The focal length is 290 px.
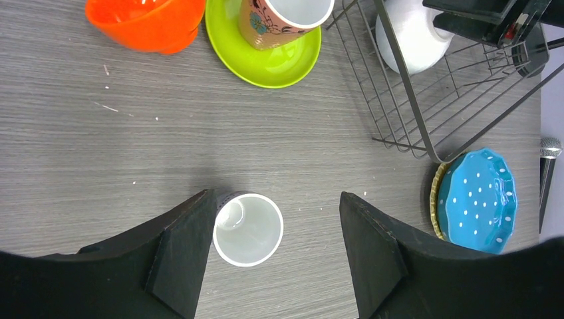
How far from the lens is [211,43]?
1.054ft

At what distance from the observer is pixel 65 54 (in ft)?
0.912

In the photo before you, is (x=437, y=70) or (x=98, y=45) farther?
(x=437, y=70)

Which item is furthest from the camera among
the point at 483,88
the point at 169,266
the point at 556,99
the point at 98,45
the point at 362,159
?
the point at 556,99

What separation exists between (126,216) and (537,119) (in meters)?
0.836

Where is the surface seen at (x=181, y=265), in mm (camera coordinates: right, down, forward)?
(-35, 36, 99)

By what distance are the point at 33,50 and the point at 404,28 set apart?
0.415 metres

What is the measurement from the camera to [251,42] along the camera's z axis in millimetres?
337

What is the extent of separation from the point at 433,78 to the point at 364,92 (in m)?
0.163

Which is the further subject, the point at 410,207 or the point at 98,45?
the point at 410,207

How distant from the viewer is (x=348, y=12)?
42.0 centimetres

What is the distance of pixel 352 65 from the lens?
1.377 ft

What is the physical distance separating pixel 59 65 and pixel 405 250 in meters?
0.341

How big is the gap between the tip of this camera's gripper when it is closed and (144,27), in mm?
190

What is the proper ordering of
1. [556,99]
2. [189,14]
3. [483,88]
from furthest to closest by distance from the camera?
[556,99], [483,88], [189,14]

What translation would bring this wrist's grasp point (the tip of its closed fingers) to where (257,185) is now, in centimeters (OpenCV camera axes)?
(-2.7, 1.4, 21.5)

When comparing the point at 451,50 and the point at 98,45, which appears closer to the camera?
the point at 98,45

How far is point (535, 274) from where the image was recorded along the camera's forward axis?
0.039m

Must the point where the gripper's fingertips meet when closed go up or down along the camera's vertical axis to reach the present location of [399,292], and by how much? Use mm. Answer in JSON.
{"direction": "down", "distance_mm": 17}

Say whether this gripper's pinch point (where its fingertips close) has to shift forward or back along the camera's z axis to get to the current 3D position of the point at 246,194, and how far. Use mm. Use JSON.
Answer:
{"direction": "forward", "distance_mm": 118}

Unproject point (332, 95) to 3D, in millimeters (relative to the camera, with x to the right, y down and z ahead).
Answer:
(72, -93, 410)

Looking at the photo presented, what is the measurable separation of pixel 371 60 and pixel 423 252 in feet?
1.388

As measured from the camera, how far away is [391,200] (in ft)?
1.513

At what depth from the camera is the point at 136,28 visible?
0.234 m

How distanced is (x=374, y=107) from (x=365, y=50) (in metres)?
0.087

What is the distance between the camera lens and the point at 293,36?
0.293 m

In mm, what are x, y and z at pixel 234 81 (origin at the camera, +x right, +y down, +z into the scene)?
(-58, -96, 350)
